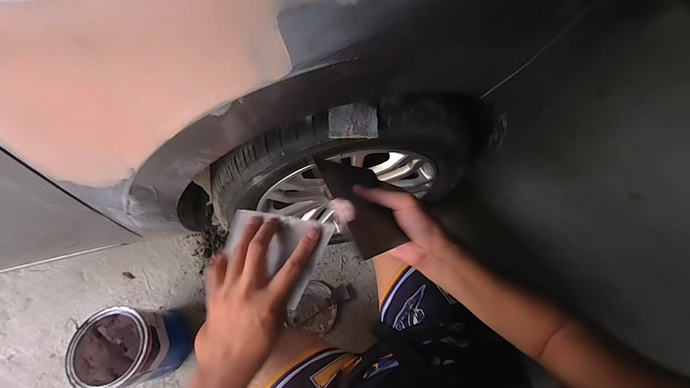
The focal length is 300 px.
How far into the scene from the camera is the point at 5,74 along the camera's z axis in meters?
0.259

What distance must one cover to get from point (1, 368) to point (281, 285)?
1053mm

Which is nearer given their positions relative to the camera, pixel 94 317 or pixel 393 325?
pixel 393 325

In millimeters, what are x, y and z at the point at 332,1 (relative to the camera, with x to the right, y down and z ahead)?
(-11, -172, 267)

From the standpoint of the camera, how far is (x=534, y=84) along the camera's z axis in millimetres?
924

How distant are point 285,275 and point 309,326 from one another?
576 millimetres

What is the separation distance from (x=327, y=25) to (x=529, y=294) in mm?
1201

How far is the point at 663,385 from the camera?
0.914 metres

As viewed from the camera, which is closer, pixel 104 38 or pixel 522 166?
pixel 104 38

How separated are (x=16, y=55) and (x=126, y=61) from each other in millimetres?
80

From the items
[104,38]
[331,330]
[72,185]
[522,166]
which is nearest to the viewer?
[104,38]

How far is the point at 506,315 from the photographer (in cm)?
38.2

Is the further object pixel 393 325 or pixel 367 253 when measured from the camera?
pixel 393 325

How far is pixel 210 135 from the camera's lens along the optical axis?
45.4 cm

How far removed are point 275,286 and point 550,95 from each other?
1.033m

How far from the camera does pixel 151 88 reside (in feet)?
0.944

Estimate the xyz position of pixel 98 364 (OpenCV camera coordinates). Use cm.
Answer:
(-56.4, 38.9, 68.4)

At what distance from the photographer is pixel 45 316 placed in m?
0.853

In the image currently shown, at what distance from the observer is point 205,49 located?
26.8cm

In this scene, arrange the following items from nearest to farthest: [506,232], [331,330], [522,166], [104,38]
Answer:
[104,38] → [331,330] → [522,166] → [506,232]

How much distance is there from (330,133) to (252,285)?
233 mm

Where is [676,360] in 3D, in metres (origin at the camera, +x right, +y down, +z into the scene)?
(0.980, 0.491, 0.884)

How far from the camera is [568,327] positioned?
1.071 m
